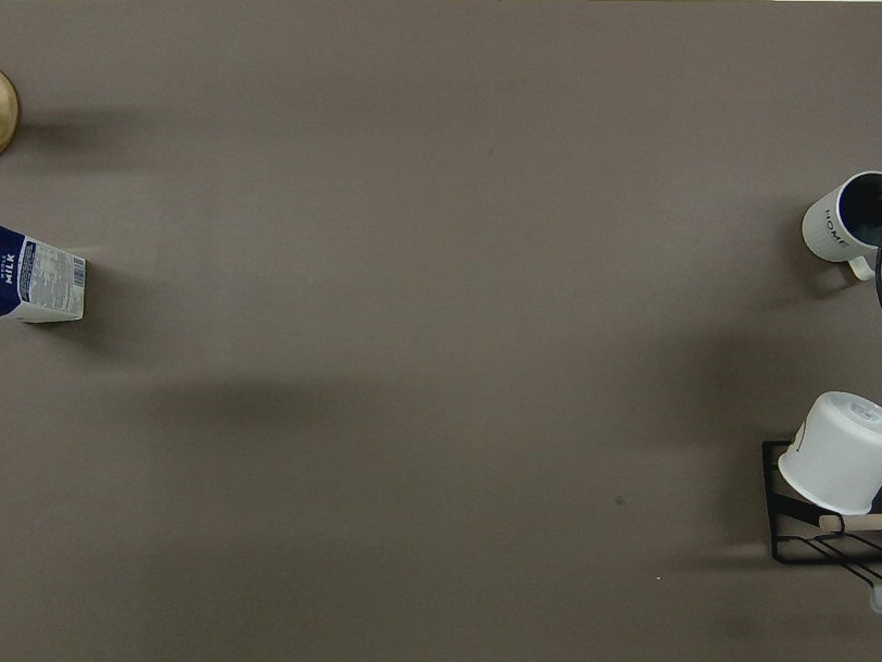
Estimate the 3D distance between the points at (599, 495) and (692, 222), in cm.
33.3
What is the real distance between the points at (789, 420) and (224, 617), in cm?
66.4
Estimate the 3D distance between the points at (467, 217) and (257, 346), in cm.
28.3
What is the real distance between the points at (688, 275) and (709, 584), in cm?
34.4
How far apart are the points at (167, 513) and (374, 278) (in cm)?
34.7
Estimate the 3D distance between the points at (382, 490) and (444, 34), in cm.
54.1
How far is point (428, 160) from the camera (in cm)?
87.9
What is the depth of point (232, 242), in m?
0.87
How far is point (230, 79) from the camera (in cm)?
88.7
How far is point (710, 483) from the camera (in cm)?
83.8
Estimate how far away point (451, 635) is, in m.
0.82
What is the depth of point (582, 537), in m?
0.83
